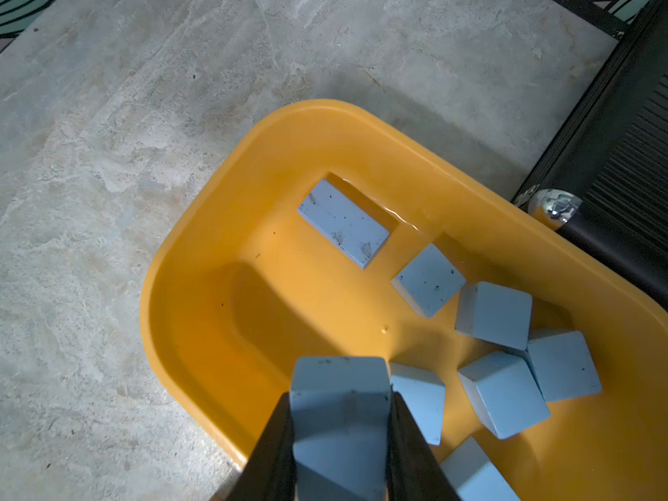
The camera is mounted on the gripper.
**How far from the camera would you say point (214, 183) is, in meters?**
Approximately 0.167 m

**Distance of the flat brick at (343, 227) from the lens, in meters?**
Approximately 0.185 m

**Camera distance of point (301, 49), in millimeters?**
Approximately 228 mm

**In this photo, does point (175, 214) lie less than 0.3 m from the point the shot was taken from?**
Yep

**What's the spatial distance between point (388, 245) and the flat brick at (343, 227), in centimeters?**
Approximately 3.4 cm

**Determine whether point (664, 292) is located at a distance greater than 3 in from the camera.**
Yep

